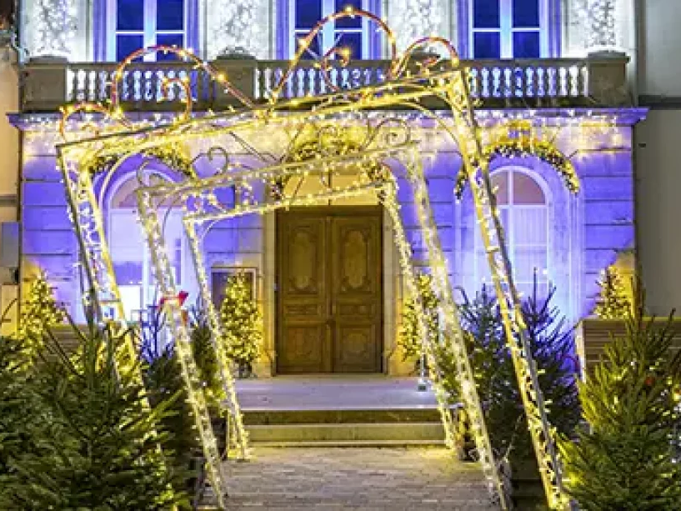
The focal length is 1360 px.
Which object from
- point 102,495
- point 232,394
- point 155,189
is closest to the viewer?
point 102,495

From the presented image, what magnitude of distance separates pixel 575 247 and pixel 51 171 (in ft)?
30.2

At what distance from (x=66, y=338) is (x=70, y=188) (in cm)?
1033

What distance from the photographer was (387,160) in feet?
76.6

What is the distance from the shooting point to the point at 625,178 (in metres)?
23.6

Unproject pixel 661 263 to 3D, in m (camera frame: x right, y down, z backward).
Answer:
(5.66, 0.15, -23.97)

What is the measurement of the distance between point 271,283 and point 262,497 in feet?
39.1

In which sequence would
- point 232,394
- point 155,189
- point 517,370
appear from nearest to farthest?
1. point 517,370
2. point 155,189
3. point 232,394

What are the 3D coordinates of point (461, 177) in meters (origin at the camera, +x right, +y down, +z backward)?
(2.08, -1.35, -23.43)

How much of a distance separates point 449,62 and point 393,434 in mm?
9131

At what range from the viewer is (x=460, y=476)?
43.5 feet

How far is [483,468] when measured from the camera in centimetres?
1242

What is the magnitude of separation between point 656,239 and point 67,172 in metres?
16.0

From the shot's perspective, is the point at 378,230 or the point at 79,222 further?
the point at 378,230

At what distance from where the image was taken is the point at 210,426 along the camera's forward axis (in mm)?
11778

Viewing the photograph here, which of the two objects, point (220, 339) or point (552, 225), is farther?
point (552, 225)

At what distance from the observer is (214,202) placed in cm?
1365

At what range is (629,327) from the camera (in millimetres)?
8545

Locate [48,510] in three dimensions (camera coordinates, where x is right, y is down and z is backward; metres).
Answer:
(-1.66, 1.45, -7.74)

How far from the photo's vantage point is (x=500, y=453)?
11974 mm

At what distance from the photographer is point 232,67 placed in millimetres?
23509

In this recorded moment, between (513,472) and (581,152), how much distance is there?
1318 centimetres

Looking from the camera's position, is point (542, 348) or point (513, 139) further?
point (513, 139)
